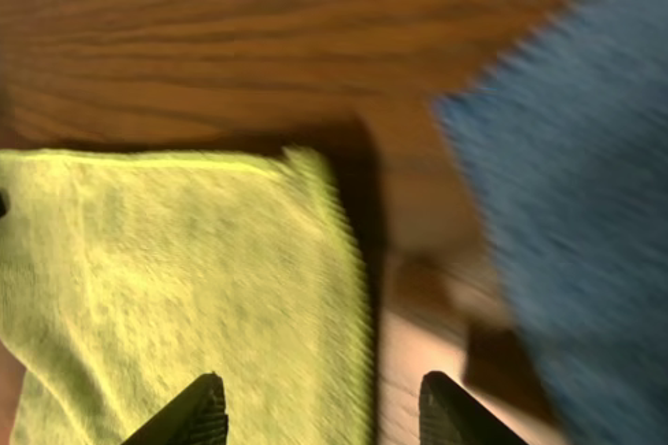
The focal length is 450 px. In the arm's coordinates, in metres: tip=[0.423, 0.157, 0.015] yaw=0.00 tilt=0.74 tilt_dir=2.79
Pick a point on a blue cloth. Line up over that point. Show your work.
Blue cloth: at (602, 132)
Where the gripper would land: (383, 365)
Offset right in the picture ≈ 0.044 m
Offset up in the picture ≈ 0.056 m
Picture right, in the arm's axes = (cos(yaw), sin(yaw)) = (cos(0.00), sin(0.00)) = (1.000, 0.000)
Picture up, in the arm's axes = (-sin(yaw), cos(yaw)) = (0.000, 1.000)
Move = offset right × picture right + offset up × picture up = 0.044 × (1.000, 0.000) + 0.056 × (0.000, 1.000) = (0.044, 0.056) m
New position = tip + move = (0.423, 0.157) + (0.044, 0.056) = (0.467, 0.213) m
Length of the move = √(0.044² + 0.056²) = 0.071 m
Already lined up (within 0.02 m)? 0.071 ≥ 0.02, so no
